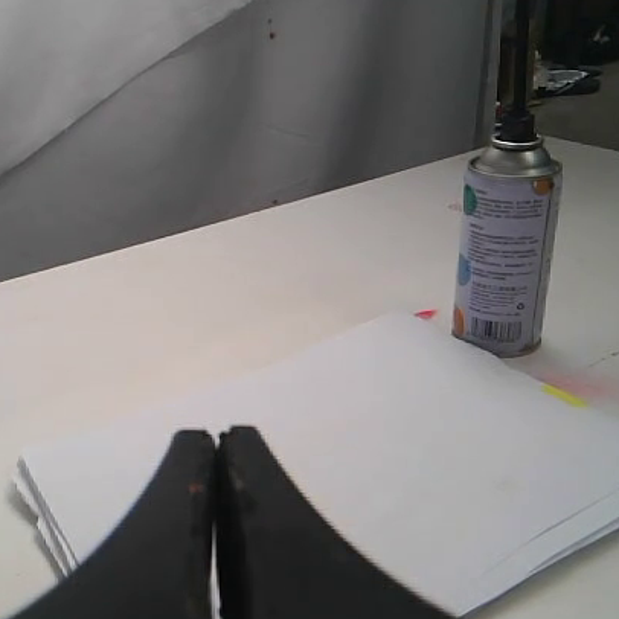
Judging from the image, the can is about 14.5 centimetres long.
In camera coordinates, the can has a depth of 48.0 centimetres.
